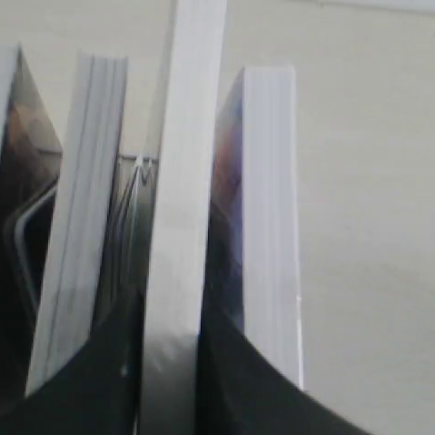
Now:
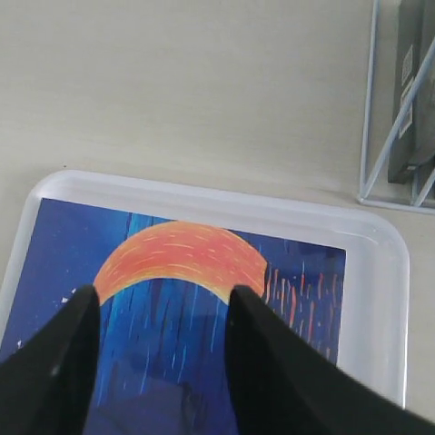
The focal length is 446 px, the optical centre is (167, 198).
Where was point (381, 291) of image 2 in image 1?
out of view
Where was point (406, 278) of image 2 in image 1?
out of view
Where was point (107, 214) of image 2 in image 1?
out of view
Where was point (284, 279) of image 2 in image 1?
out of view
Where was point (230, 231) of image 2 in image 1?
out of view
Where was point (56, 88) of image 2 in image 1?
out of view
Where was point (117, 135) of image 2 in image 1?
out of view
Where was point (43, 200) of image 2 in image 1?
out of view
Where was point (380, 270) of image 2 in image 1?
out of view
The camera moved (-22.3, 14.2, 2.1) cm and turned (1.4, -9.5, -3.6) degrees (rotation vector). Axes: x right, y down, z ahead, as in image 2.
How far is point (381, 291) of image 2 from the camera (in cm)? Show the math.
In image 1: out of view, so can't triangulate
Depth ≈ 28.7 cm
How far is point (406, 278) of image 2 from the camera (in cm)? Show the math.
In image 1: out of view, so can't triangulate
Depth ≈ 28.9 cm
